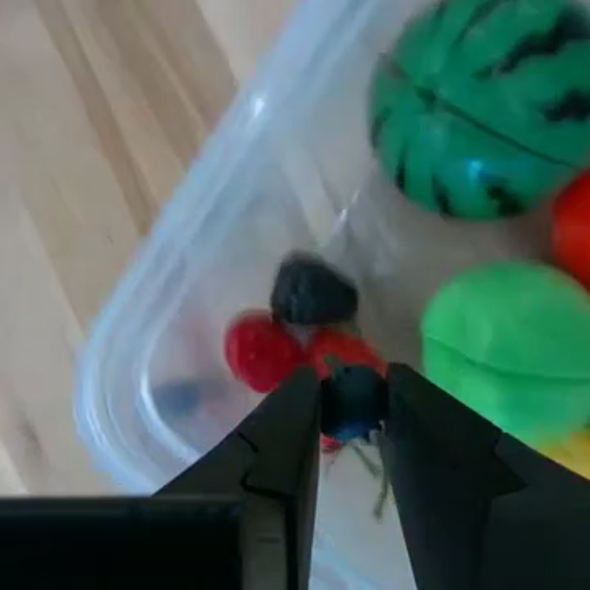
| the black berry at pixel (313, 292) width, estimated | 2.8 centimetres |
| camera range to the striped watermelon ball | 11.8 centimetres |
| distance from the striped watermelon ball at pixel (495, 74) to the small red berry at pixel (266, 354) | 10.1 centimetres |
